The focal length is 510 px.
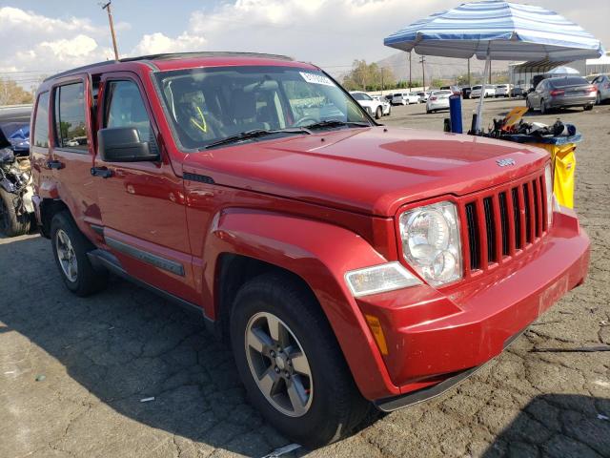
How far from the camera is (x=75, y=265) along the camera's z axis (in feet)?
15.2

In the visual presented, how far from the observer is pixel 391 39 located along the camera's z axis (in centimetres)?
759

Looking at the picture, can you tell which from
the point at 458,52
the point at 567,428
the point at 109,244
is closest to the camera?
the point at 567,428

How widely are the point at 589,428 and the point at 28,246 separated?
6.85 m

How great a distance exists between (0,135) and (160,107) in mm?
6339

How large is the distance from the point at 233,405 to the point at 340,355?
41.1 inches

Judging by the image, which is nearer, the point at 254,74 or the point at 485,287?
the point at 485,287

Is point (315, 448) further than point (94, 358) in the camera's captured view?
No

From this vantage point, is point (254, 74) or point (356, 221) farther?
point (254, 74)

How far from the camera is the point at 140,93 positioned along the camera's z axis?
3.24m

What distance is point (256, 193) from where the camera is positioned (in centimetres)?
245

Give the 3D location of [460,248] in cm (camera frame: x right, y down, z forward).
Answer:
(66, 8, 218)

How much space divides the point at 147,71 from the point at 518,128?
410cm

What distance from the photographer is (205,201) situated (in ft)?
9.04

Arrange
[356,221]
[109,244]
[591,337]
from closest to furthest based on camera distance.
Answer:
[356,221] → [591,337] → [109,244]

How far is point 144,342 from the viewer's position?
380cm

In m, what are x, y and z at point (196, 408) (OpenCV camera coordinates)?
(-0.61, 1.02, 2.91)

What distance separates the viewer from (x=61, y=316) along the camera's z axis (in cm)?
441

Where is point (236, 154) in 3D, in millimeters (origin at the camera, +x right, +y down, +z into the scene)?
(-374, -410, 2816)

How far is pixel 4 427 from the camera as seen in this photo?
9.50 feet

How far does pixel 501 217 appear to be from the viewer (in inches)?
94.3

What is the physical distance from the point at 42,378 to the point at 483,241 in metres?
2.92

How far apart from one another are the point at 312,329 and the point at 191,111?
167cm
